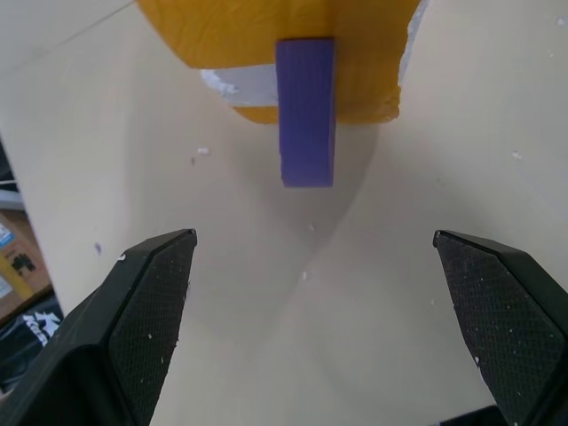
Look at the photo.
Q: closest to cam between the spot at pixel [444, 261] and the spot at pixel [541, 346]?
A: the spot at pixel [541, 346]
Q: In the actual world, the spot at pixel [531, 351] is how far from the spot at pixel [541, 346], in inches?
A: approx. 0.1 inches
Q: Which has the larger distance to the camera, the spot at pixel [40, 59] or the spot at pixel [138, 261]?
A: the spot at pixel [40, 59]
Q: Where along the depth axis is the spot at pixel [42, 61], counting from the camera, in inches?
A: approx. 12.1 inches
Q: Given 1.5 inches, is the spot at pixel [531, 351] nearer the camera than that? True or false?
A: false
Q: At what distance from the camera does the spot at pixel [155, 359] appear, in inches?
A: approx. 2.8 inches
